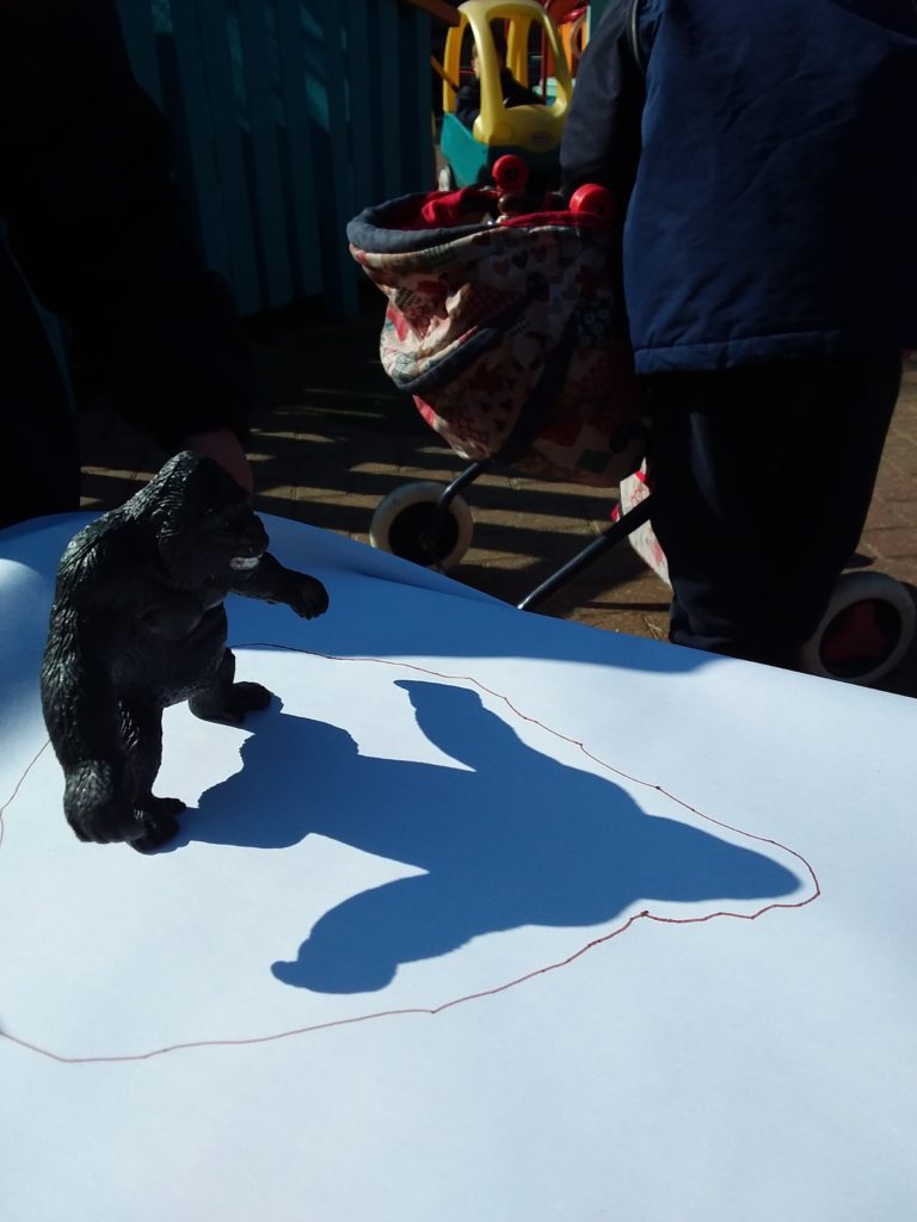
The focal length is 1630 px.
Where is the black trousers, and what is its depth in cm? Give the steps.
Position in the image: (764, 492)
Edge pixels: (713, 650), (808, 359)
Size in pixels = √((808 - 713)² + (650 - 359)²) = 306 px
Actual size ≈ 26.0 cm
Depth = focal length × actual size / size in pixels = 1630 × 26.0 / 306 = 138.5 cm
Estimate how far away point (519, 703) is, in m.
1.034
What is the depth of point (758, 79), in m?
1.197
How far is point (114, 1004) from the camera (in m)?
0.825
